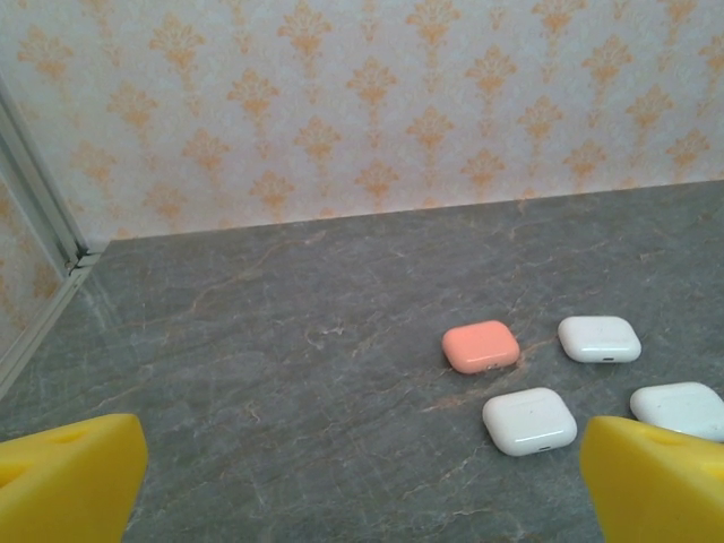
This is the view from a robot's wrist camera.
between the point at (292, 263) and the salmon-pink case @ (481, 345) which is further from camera point at (292, 263)
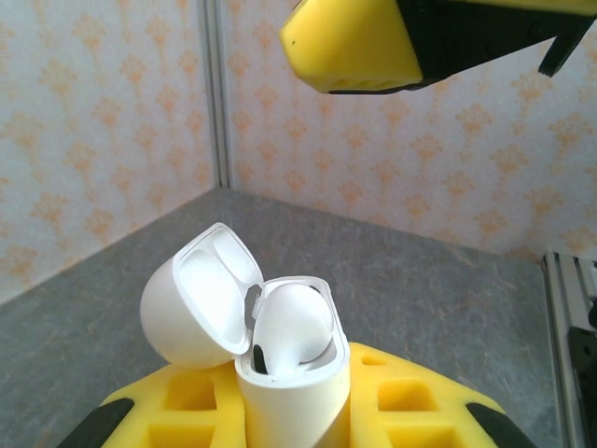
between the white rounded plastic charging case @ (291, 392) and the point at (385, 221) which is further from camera point at (385, 221)
